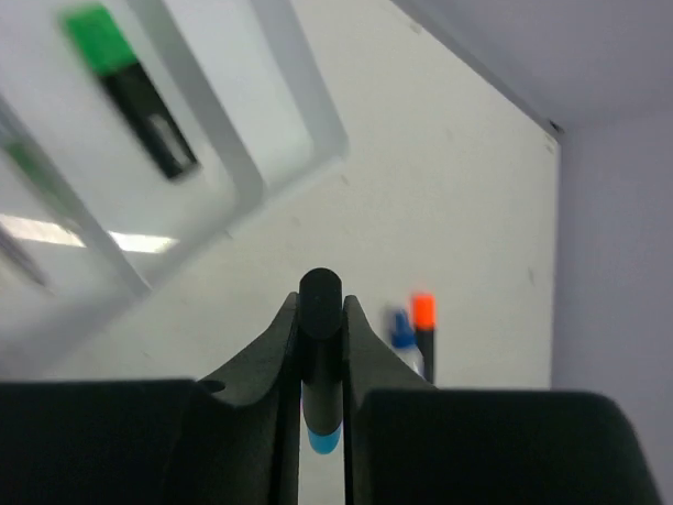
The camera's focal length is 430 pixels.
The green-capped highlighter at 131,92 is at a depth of 257mm.
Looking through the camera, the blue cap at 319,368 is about 118mm away.
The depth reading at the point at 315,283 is 122mm.
